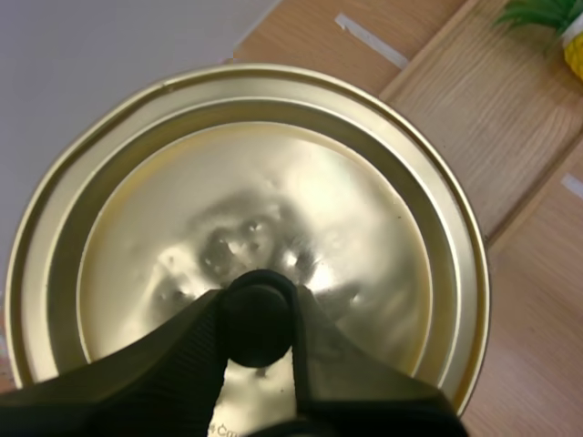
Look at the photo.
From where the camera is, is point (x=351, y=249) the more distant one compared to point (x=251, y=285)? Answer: yes
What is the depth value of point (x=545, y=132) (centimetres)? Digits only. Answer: 30.9
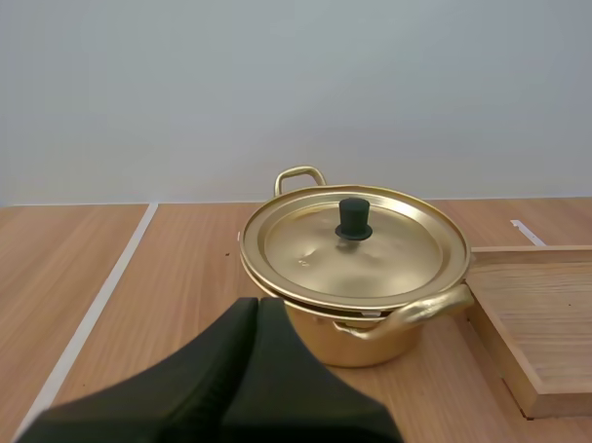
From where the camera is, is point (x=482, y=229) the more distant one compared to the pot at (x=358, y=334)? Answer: yes
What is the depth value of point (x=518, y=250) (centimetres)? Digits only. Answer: 36.2
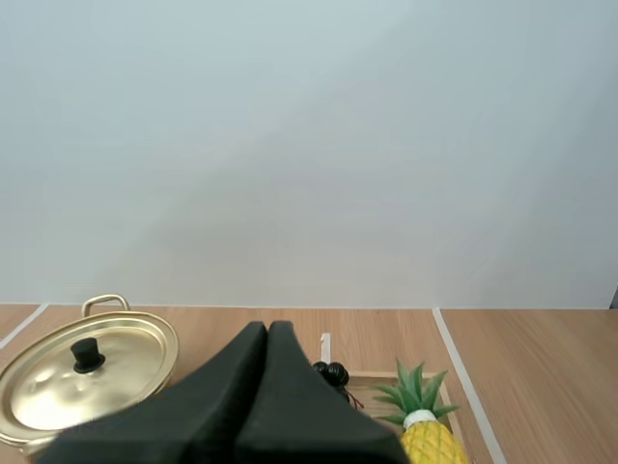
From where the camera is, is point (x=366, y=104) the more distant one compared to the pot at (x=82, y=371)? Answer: yes
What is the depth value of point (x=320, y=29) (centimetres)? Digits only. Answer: 40.7
